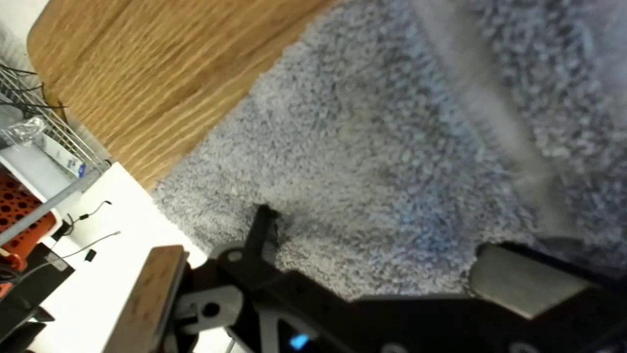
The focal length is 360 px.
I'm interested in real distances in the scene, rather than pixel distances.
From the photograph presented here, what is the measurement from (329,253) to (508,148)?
0.249ft

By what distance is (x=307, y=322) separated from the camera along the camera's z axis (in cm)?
7.9

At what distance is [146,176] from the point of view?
0.592 feet

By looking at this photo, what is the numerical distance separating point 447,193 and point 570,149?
35 mm

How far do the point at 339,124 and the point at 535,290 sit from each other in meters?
0.078

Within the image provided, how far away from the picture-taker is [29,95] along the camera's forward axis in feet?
3.432

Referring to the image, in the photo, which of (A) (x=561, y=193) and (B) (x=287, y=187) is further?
(B) (x=287, y=187)

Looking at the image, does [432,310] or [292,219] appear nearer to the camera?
[432,310]

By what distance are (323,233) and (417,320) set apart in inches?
2.59

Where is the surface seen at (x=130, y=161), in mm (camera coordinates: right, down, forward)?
(-91, -8, 178)

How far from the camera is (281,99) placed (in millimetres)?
124

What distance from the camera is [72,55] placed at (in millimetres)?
152

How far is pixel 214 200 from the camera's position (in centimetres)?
16.4

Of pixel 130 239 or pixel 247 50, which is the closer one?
pixel 247 50

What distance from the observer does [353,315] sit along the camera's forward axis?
0.080 m

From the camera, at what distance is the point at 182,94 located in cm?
14.4

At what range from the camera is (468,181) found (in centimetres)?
11.3

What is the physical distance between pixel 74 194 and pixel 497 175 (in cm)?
126.3

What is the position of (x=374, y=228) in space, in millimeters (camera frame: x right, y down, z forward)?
(23, 19, 132)

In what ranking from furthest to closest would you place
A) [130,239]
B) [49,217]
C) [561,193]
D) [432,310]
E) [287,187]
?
1. [130,239]
2. [49,217]
3. [287,187]
4. [561,193]
5. [432,310]

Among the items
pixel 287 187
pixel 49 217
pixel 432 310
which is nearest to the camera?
pixel 432 310

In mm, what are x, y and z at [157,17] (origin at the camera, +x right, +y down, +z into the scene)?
(-55, -57, 128)

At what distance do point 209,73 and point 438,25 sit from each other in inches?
3.20
